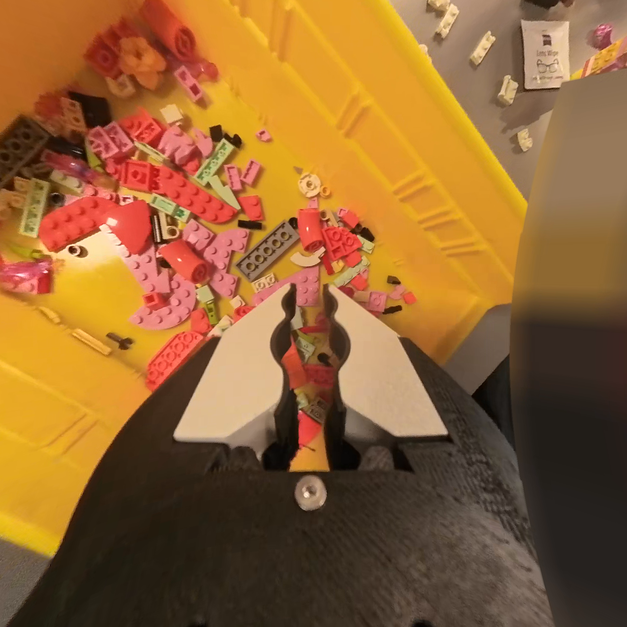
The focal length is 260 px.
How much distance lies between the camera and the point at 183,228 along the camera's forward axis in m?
0.171

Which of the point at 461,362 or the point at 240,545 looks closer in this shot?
the point at 240,545

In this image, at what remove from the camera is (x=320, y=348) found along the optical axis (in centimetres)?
20.5

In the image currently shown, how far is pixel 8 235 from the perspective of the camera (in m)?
0.150

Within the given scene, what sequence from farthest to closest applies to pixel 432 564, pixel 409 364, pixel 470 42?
pixel 470 42
pixel 409 364
pixel 432 564

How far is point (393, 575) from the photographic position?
0.041 metres

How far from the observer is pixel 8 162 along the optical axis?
0.468 feet

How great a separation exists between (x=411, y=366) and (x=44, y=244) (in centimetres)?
20.5

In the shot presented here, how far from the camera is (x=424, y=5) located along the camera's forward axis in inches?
7.72

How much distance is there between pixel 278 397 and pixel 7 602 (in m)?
0.277

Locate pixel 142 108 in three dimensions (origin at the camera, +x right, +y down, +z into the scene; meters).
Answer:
(-0.098, -0.118, 0.151)

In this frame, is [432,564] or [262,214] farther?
[262,214]

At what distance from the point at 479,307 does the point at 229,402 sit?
0.580 feet

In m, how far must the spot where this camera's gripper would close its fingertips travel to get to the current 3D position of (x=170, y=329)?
0.103

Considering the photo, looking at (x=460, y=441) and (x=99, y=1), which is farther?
(x=99, y=1)

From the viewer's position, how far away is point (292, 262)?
0.191m

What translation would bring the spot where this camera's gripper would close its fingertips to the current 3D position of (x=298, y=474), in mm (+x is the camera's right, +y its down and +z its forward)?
(-3, 48, -99)

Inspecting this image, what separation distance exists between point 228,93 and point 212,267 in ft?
0.365

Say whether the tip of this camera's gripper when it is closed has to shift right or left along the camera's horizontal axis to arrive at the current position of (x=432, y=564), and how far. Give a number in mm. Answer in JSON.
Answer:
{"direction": "right", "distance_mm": 19}

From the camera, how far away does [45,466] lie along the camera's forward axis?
0.099 meters

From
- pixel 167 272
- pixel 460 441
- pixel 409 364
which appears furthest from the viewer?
pixel 167 272

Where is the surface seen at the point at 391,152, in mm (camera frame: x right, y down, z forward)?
(39, -82, 133)

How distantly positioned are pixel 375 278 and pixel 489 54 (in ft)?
0.675

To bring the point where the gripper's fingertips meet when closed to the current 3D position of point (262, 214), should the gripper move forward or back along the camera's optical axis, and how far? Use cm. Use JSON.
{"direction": "forward", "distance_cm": 3.0}

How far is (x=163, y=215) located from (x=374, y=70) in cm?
13.5

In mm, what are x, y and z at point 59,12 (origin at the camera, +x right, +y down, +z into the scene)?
(-122, -144, 126)

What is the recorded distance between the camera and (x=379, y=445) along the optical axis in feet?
0.202
